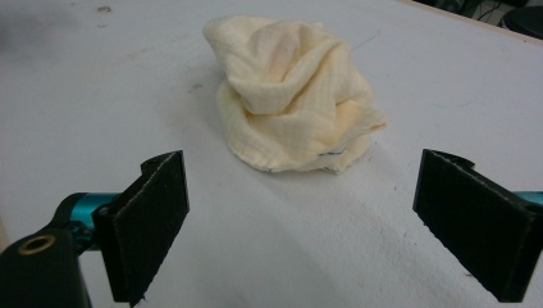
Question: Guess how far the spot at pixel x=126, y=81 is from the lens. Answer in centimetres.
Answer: I'd say 25.9 cm.

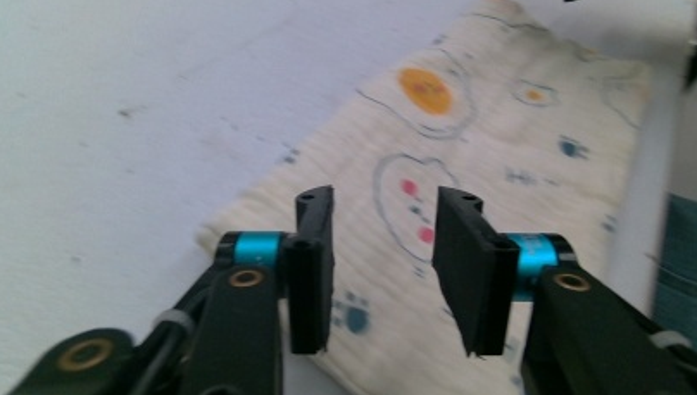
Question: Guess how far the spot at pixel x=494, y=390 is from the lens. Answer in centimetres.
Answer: I'd say 13.1 cm.

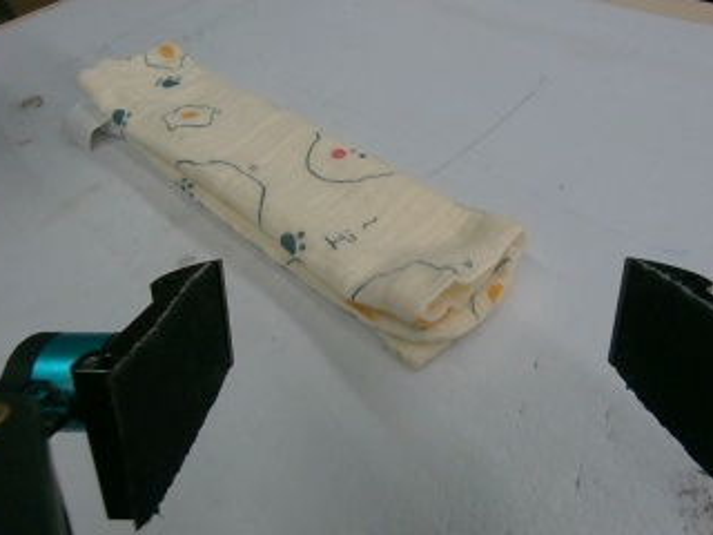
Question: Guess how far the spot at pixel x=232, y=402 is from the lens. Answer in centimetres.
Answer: I'd say 18.1 cm.

